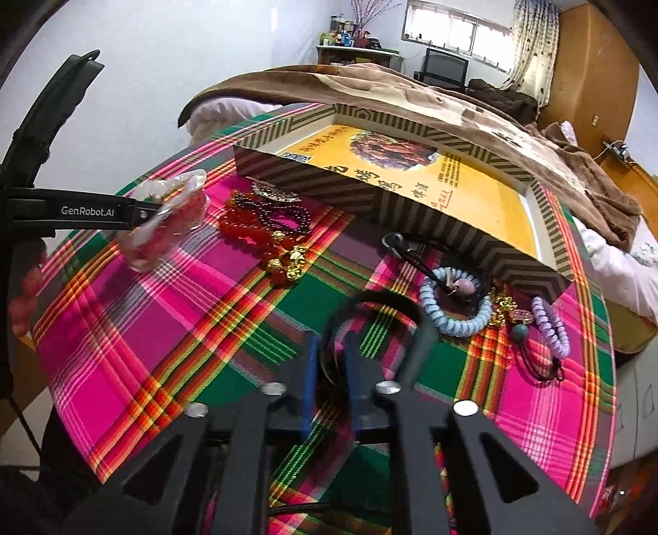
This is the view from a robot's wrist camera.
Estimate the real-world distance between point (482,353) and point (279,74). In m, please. It comes to 0.889 metres.
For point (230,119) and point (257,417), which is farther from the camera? Point (230,119) is further.
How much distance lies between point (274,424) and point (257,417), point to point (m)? About 0.006 metres.
